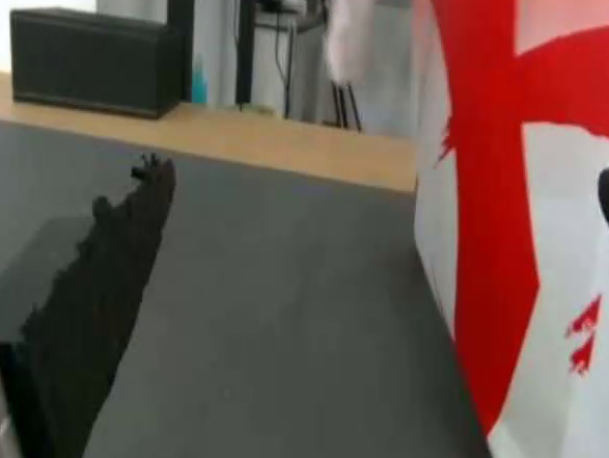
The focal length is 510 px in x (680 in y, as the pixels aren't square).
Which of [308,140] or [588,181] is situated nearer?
[588,181]

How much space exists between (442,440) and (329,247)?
0.194m

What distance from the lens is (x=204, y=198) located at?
0.510 metres

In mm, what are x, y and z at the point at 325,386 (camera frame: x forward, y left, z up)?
(302, -13, -69)

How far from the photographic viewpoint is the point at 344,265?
426mm

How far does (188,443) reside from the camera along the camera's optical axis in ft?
0.854

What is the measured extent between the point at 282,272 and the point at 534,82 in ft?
0.829

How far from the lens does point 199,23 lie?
1.353m

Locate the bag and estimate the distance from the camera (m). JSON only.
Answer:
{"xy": [570, 64], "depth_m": 0.175}

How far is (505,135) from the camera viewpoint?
199 millimetres

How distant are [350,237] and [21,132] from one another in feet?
1.349

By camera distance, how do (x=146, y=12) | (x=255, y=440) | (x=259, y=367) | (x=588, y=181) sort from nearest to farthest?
1. (x=588, y=181)
2. (x=255, y=440)
3. (x=259, y=367)
4. (x=146, y=12)

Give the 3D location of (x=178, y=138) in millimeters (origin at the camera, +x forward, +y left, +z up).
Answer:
(671, 162, 89)

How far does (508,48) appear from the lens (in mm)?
193

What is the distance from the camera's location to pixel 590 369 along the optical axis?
189mm

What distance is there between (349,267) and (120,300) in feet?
1.064

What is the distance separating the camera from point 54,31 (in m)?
0.705

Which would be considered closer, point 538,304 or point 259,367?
point 538,304
